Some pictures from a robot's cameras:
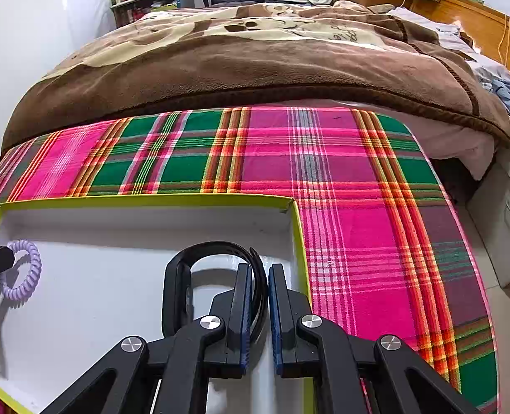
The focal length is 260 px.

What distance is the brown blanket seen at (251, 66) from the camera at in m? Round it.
The camera is 0.52 meters from the brown blanket seen at (251, 66).
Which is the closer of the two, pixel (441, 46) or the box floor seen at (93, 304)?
The box floor seen at (93, 304) is the nearer one.
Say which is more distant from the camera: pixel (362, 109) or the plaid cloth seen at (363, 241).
Pixel (362, 109) is farther.
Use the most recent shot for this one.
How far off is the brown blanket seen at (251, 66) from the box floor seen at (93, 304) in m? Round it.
approx 0.55 meters
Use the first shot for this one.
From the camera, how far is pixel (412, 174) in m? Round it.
0.20 meters from the camera.
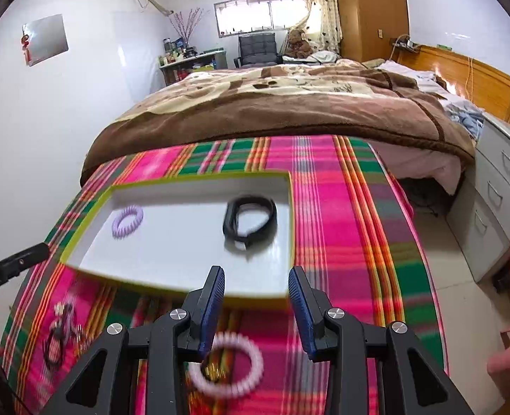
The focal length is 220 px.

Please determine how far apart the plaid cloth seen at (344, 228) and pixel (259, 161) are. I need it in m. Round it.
~0.17 meters
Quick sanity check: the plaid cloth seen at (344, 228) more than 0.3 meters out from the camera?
Nope
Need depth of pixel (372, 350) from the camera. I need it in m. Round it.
Somewhere near 0.06 meters.
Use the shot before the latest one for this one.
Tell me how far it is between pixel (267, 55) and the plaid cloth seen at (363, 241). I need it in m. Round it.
It comes to 0.57 meters.
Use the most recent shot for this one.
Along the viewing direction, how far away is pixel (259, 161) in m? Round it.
Depth: 0.33 meters.
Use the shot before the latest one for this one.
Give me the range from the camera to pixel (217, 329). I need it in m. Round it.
About 0.07 meters from the camera.
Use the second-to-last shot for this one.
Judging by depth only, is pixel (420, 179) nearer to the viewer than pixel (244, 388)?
Nope
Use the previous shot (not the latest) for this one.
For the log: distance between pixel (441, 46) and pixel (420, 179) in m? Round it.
Best guess: 1.20 meters.
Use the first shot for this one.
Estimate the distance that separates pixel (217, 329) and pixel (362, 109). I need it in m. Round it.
Around 0.55 meters.
